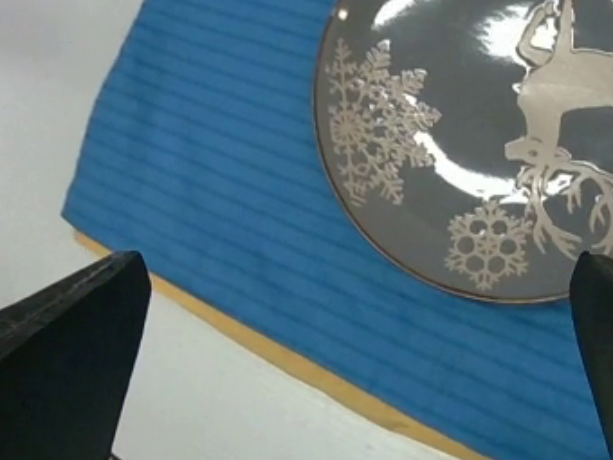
### which is deeper pixel (58,338) or the placemat at (237,60)
the placemat at (237,60)

### which is deeper pixel (71,291) or the plate at (539,83)
the plate at (539,83)

### which is deeper pixel (493,320) or pixel (222,358)
pixel (222,358)

### which is deeper pixel (489,340) or pixel (267,300)
pixel (267,300)

